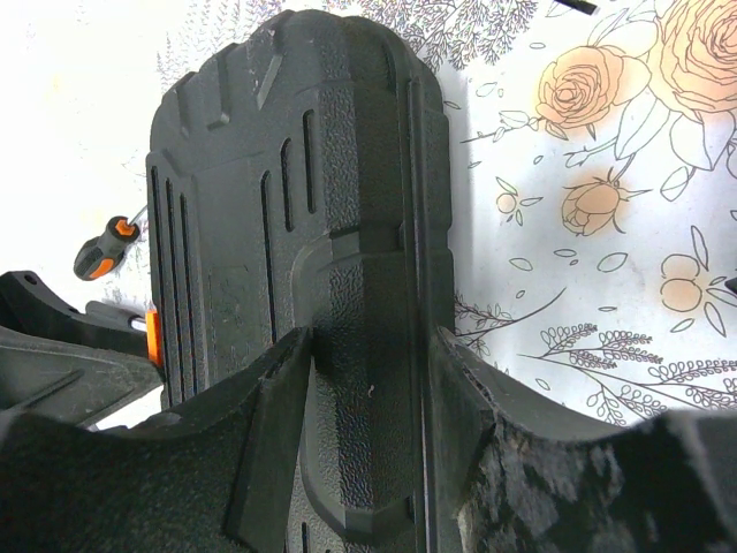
[request] Camera distance of the point at (503,460) (inches)?
[reply] 2.5
[request] Give me the depth of the point at (361,353). (Unit: inches)
[reply] 5.3
[request] Find the distance between the point at (503,460) and the point at (706,42). (Unit: inches)
[reply] 5.3
